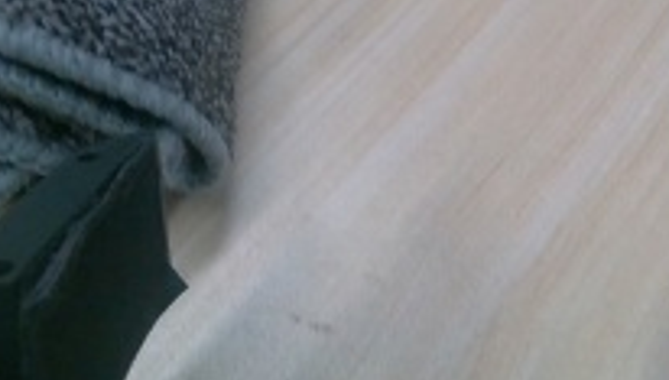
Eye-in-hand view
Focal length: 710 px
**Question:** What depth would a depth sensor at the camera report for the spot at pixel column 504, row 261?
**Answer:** Approx. 15.1 cm.

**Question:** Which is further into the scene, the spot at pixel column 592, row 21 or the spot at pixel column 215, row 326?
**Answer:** The spot at pixel column 592, row 21.

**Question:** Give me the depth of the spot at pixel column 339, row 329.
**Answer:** Approx. 14.0 cm.

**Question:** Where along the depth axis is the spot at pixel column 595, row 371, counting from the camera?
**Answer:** Approx. 14.1 cm.

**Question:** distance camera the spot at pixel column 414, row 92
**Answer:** Approx. 17.2 cm.

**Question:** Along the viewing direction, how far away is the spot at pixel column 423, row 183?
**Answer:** Approx. 15.9 cm.

